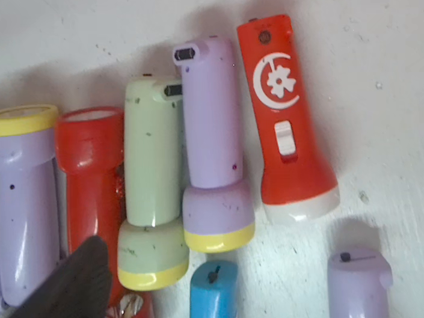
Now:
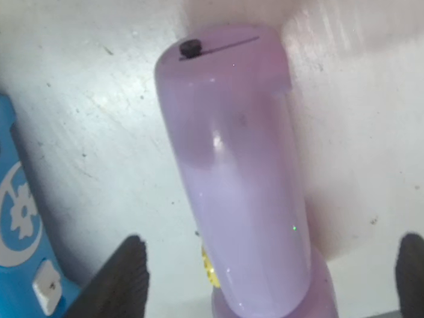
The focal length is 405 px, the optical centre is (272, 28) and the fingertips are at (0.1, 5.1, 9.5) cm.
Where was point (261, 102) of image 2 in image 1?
[378, 289]
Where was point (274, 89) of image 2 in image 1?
[387, 284]
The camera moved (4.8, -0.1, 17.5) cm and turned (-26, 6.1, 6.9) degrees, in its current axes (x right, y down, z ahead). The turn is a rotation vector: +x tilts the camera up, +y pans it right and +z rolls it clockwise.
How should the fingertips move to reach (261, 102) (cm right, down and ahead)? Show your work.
In image 1: (378, 289)
Lens distortion: small
Without the rotation = (378, 289) rotated by (26, -6.1, -6.9) degrees = (336, 65)
Parallax in x = 336 − 261 = 75 px
Pixels from centre = 336 − 272 = 64 px
Depth = (focal length × move right − pixels from centre × move ahead) / parallax = (405 × 4.8 − 64 × 17.5) / 75 = (1944 − 1120) / 75 = 824 / 75 = 11.0 cm
Right of the camera ≈ -0.3 cm
Down from the camera ≈ 1.8 cm
From the fingertips = (right, down, depth) − fingertips = (-0.3, 1.8, 11.0) − (0.1, 5.1, 9.5) = (-0.4, -3.3, 1.5) cm
Would closing now pinch that exact spot? no
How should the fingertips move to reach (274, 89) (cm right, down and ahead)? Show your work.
In image 1: (387, 284)
Lens distortion: small
Without the rotation = (387, 284) rotated by (26, -6.1, -6.9) degrees = (343, 60)
Parallax in x = 343 − 274 = 69 px
Pixels from centre = 343 − 272 = 71 px
Depth = (focal length × move right − pixels from centre × move ahead) / parallax = (405 × 4.8 − 71 × 17.5) / 69 = (1944 − 1242.5) / 69 = 701.5 / 69 = 10.2 cm
Right of the camera = (x − centre x) × depth / focal length = (274 − 272) × 10.2 / 405 = 0.1 cm
Down from the camera = (y − centre y) × depth / focal length = (89 − 28) × 10.2 / 405 = 1.5 cm
From the fingertips = (right, down, depth) − fingertips = (0.1, 1.5, 10.2) − (0.1, 5.1, 9.5) = (0.0, -3.6, 0.7) cm
Would closing now pinch that exact spot? no
